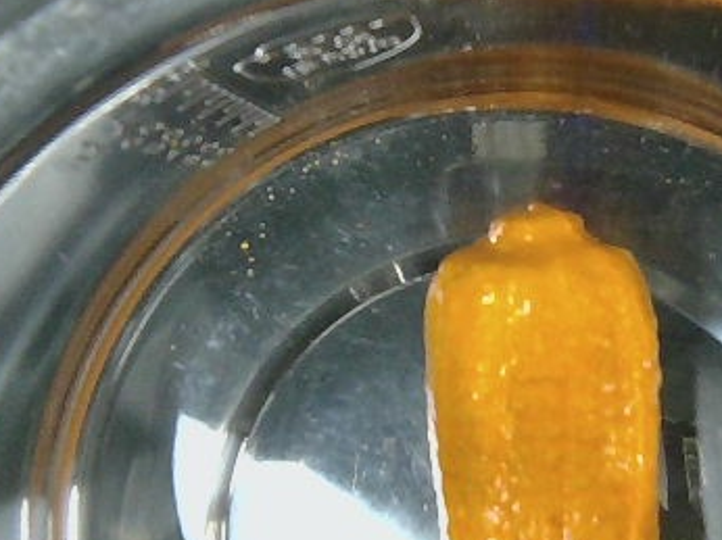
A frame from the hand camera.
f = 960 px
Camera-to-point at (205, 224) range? roughly 201 millimetres
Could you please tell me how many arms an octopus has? An octopus has eight arms.
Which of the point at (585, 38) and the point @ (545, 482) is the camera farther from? the point @ (545, 482)
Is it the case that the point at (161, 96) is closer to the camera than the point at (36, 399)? yes
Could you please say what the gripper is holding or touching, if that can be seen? No gripper is clearly visible, so I can't tell
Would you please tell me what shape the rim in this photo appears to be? The rim is curved and looks round, though only part of it is in view.
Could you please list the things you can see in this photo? I can see a clear, shiny dish-like object and a glossy orange item.
